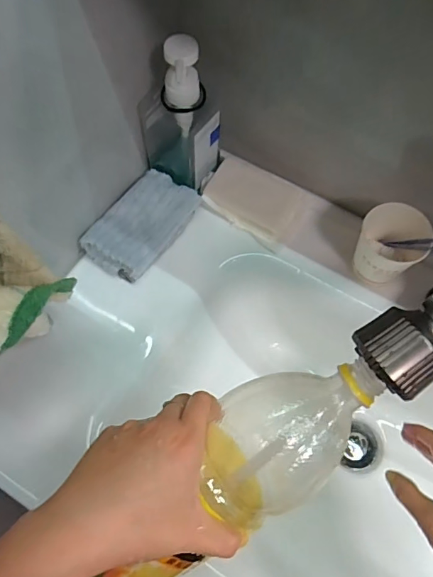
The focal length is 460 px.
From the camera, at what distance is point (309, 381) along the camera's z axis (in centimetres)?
31.2

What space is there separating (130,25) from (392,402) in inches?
21.44

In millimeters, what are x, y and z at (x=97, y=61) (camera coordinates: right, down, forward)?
(-108, -207, 419)

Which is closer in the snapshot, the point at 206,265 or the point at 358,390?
the point at 358,390

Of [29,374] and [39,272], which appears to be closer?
[39,272]

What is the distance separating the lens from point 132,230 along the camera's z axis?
0.540 meters

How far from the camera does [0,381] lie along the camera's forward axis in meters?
0.480

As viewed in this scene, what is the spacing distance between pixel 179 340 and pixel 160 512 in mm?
301

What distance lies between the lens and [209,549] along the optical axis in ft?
0.898

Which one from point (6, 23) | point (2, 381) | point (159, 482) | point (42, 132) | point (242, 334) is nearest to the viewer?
point (159, 482)

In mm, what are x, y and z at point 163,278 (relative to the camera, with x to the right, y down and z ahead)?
(-63, -11, 550)

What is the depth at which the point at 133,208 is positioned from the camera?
0.552 meters

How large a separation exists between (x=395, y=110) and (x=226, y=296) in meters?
0.304

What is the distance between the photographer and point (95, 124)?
461 millimetres

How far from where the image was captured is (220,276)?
23.09 inches

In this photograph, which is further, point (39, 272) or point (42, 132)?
point (42, 132)

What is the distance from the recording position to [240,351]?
61.9 centimetres

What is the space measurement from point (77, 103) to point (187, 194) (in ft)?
0.575

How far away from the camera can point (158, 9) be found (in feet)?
1.480

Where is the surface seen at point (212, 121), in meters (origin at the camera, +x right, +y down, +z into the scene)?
(-0.004, -0.186, 0.512)

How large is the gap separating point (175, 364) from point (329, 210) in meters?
0.269

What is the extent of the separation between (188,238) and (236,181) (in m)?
0.093

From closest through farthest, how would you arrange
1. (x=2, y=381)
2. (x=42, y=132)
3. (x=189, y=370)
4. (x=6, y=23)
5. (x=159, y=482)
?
(x=159, y=482), (x=6, y=23), (x=42, y=132), (x=2, y=381), (x=189, y=370)
